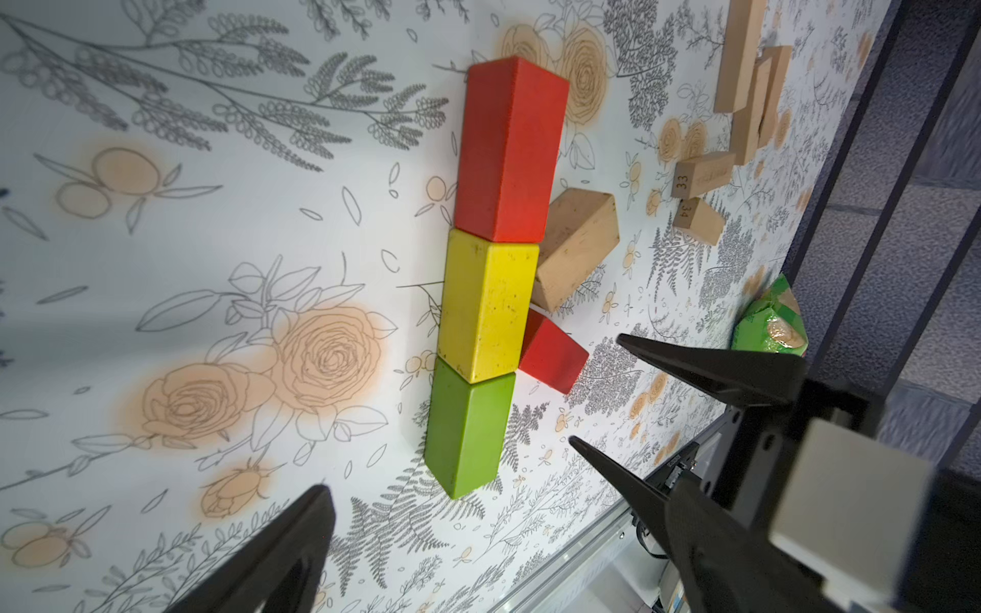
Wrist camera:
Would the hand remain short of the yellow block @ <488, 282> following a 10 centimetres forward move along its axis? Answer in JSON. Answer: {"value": false}
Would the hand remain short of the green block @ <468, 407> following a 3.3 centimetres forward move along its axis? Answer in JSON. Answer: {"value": true}
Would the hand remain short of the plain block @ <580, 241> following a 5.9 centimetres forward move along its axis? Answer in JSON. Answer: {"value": true}
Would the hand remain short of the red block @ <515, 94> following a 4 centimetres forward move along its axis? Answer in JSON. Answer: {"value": true}
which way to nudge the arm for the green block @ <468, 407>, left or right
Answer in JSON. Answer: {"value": "left"}
